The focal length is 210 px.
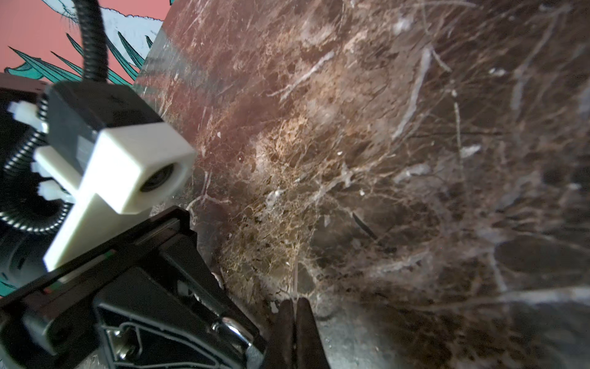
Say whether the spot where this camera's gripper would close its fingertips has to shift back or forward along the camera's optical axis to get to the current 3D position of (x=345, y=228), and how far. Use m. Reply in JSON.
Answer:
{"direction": "forward", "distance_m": 0.018}

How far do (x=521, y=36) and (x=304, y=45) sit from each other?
114 mm

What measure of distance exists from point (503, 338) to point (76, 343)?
0.189m

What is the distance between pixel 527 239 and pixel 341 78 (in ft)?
0.359

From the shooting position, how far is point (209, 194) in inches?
8.12

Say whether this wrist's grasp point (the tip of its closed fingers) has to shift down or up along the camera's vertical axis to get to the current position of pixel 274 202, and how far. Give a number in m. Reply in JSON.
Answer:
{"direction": "up", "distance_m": 0.043}

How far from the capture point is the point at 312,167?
13.1cm

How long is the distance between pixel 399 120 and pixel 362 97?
0.025 m

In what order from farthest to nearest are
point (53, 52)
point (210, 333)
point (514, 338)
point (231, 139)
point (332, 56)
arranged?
point (53, 52), point (231, 139), point (332, 56), point (210, 333), point (514, 338)

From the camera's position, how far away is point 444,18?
0.095 metres

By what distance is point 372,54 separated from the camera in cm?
11.5

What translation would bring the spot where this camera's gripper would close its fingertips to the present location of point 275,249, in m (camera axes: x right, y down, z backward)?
(-0.011, -0.013, -0.048)

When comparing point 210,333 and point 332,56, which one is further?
point 332,56

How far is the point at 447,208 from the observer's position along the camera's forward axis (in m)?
0.085

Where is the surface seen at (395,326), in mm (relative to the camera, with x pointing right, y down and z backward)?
(46, 56, -91)

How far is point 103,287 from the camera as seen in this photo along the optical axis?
10.1 cm

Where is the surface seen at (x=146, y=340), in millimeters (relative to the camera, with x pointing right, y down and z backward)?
(-87, 83, -122)

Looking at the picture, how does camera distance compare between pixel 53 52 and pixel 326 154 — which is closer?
pixel 326 154

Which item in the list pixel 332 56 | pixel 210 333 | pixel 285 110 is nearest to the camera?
pixel 210 333

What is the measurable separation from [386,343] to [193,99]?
292mm

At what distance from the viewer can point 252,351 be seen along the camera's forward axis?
0.115 m

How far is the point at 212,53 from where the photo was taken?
0.243 meters

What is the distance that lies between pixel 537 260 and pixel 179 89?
14.45 inches

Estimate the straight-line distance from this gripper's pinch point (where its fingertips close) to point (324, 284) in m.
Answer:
0.028

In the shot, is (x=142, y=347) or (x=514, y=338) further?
(x=142, y=347)

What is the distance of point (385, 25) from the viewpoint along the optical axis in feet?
0.370

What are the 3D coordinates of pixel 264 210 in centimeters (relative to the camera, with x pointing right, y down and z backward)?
(-2.1, 1.3, -15.3)
